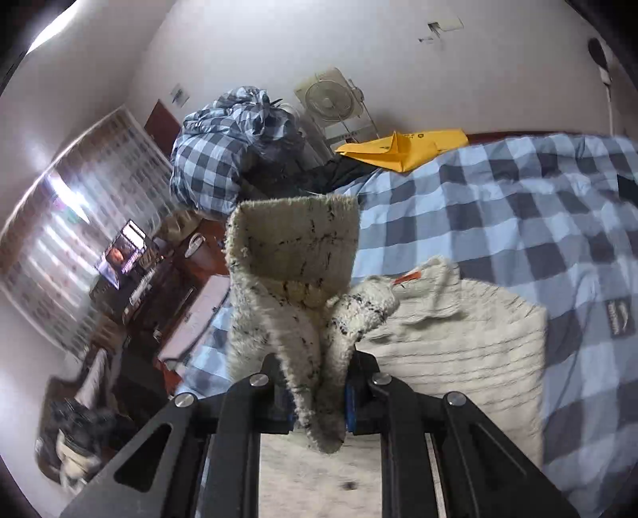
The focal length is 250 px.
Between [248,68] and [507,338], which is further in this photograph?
[248,68]

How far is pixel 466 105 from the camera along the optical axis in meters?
1.220

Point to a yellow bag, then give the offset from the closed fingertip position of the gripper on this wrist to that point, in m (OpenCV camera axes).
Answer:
(403,150), offset (0.279, -0.438, 0.576)

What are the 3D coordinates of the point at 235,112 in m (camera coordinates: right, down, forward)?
(-0.506, -0.972, 1.204)

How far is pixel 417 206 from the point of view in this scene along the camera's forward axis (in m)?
0.584

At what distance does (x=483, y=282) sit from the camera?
37.4 centimetres

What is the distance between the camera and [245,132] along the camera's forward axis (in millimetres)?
1184

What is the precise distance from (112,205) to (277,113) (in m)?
2.224

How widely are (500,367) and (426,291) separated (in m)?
0.194

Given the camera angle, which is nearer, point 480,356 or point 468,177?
point 480,356

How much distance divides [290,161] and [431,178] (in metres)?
0.918

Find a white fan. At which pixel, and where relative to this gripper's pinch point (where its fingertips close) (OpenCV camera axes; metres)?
[331,102], offset (0.089, -1.223, 1.292)

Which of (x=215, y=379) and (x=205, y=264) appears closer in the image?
(x=215, y=379)

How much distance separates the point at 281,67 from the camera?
1450mm

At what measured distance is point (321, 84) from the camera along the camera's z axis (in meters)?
1.315

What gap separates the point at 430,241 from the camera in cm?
50.3

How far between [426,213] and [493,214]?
17.0 cm

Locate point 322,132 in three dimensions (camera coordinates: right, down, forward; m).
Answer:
(0.029, -1.089, 1.703)

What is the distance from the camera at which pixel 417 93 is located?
51.91 inches
